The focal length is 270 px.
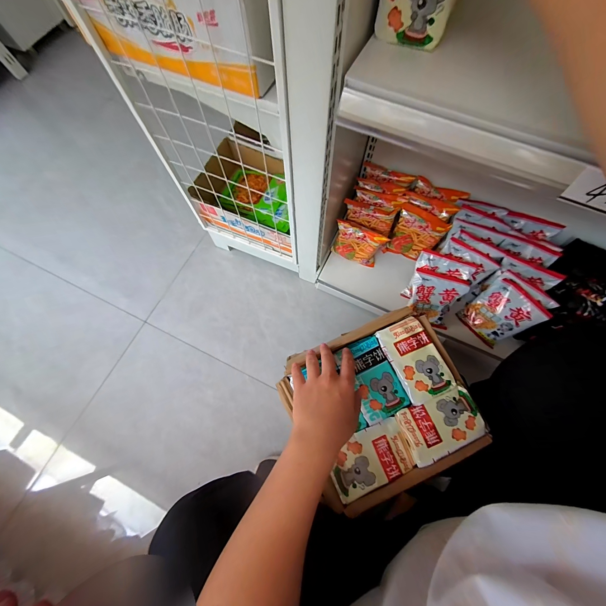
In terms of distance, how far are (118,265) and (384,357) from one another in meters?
0.932

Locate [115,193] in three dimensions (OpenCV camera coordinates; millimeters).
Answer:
(-735, -428, 1043)

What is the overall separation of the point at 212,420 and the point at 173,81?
0.778 m

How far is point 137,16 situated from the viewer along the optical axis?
34.9 cm

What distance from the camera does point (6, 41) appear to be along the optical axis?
1128 millimetres

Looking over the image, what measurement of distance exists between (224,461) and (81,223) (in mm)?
957

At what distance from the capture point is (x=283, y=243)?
2.467ft

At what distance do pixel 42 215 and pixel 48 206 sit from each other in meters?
0.046

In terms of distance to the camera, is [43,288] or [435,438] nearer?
[435,438]

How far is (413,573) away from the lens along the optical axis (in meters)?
0.297

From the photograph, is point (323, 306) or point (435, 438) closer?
point (435, 438)

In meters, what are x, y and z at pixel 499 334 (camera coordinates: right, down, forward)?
(0.497, 0.078, 0.673)

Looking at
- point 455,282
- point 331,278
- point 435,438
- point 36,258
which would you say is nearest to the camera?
point 435,438

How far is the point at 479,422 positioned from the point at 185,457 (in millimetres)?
728

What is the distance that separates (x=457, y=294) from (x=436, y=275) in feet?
0.228

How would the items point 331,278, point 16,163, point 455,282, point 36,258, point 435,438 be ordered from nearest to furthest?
point 435,438 → point 455,282 → point 331,278 → point 36,258 → point 16,163

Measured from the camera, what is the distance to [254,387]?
2.664ft

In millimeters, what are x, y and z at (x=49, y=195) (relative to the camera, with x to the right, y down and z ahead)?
(-1001, -426, 1051)

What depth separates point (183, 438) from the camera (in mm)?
765

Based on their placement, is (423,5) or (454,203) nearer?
(423,5)

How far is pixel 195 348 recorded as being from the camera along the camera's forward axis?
844mm

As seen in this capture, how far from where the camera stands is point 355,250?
0.725m

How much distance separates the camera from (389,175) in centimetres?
72.7
